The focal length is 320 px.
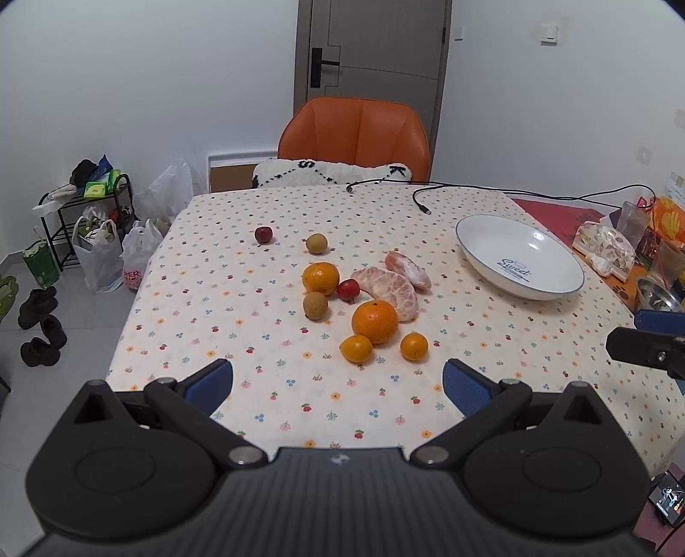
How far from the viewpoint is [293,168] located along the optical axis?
0.88m

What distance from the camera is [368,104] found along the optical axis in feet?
3.05

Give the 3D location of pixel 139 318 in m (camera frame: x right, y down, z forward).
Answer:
(-0.215, 0.034, 0.292)

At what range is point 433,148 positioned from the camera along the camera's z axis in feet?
5.91

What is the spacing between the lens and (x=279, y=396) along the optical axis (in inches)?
9.50

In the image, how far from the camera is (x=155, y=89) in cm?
125.4

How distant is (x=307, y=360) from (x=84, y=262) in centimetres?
166.9

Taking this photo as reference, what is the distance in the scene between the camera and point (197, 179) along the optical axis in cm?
150.1

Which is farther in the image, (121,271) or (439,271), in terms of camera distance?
(121,271)

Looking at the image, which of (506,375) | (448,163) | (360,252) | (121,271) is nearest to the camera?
(506,375)

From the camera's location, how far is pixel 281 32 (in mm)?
1248

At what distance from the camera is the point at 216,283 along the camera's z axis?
35.0 centimetres

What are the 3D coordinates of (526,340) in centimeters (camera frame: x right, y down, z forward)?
(20.3, 5.9, 30.2)

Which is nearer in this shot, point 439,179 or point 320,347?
point 320,347

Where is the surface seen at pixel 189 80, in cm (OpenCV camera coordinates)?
(-80.0, -109.0, 128.8)

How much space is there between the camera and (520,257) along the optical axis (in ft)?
1.43

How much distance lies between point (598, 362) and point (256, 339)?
38.3 centimetres

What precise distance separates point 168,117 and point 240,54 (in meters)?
0.52

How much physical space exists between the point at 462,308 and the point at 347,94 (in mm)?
1610

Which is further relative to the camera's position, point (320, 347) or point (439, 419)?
point (320, 347)

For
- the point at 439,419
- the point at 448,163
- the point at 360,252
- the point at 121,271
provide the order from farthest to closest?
the point at 448,163 > the point at 121,271 > the point at 360,252 > the point at 439,419

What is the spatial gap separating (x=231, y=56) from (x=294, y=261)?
1543mm

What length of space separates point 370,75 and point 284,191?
136.1 cm
